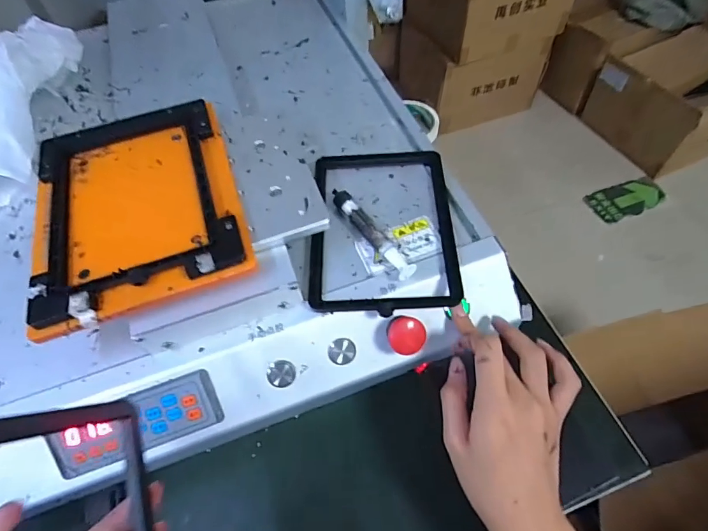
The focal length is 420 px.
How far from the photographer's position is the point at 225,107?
424mm

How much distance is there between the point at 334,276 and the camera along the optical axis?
0.345 meters

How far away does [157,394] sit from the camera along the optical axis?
0.310m

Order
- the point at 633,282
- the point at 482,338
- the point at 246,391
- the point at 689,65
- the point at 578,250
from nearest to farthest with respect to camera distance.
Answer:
1. the point at 482,338
2. the point at 246,391
3. the point at 633,282
4. the point at 578,250
5. the point at 689,65

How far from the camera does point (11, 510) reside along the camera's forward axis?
0.596 ft

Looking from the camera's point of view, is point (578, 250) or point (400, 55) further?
point (400, 55)

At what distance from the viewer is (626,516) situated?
1.814ft

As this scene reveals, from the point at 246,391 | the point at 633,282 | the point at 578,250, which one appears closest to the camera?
the point at 246,391

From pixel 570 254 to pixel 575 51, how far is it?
75.9 cm

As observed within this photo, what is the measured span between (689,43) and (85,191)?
202.9 centimetres

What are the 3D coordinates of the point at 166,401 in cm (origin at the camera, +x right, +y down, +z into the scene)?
(-13.8, 10.0, 31.1)

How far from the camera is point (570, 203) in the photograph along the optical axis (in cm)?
148.9

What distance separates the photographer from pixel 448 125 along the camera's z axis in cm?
164.2

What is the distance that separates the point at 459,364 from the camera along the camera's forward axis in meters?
0.316

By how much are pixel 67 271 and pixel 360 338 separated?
0.713 ft

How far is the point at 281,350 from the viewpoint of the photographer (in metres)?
0.326

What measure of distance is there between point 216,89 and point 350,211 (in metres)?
0.216

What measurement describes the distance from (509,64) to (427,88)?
335 millimetres

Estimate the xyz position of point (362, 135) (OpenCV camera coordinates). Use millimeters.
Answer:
(9, -133, 432)

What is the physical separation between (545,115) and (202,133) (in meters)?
1.580

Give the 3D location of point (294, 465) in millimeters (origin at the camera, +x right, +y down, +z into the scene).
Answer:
(-55, 187, 396)

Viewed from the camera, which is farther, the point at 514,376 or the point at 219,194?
the point at 219,194
